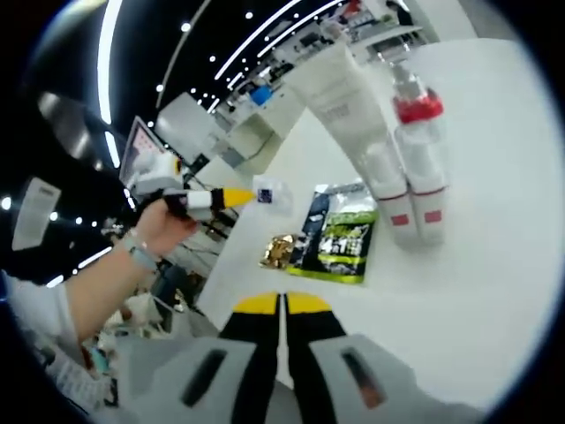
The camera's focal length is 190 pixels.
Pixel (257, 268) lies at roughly 309mm from the camera.
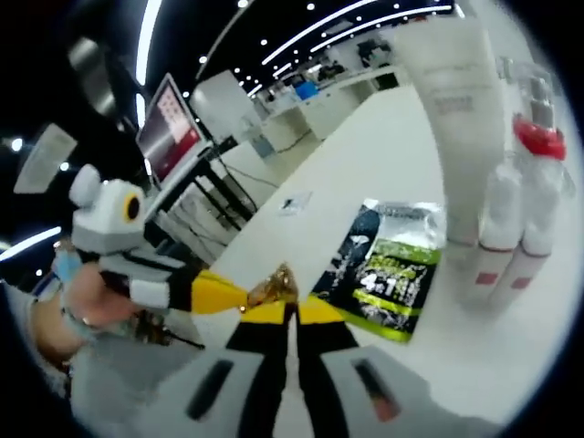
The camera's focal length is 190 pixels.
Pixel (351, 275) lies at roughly 185mm from the camera.
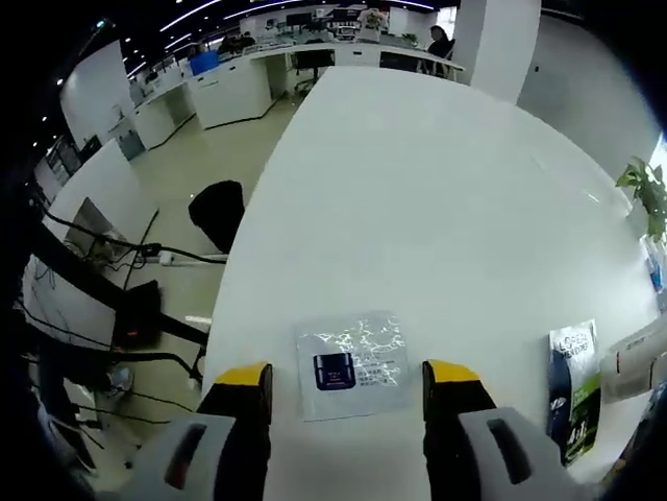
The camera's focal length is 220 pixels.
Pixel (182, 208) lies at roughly 1203mm from the camera.
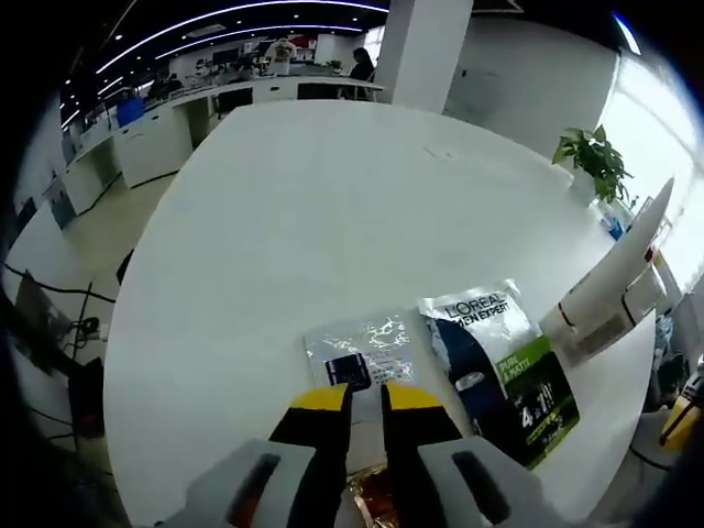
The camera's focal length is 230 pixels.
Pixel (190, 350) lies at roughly 116mm from the camera.
